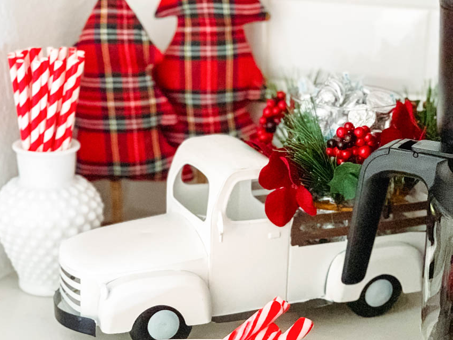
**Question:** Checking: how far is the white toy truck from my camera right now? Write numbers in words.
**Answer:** thirty-nine inches

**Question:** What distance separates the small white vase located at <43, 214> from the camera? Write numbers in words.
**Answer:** forty-one inches

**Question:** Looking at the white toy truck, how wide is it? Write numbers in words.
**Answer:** six inches

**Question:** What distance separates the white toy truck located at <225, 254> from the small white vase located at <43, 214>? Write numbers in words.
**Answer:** seven inches

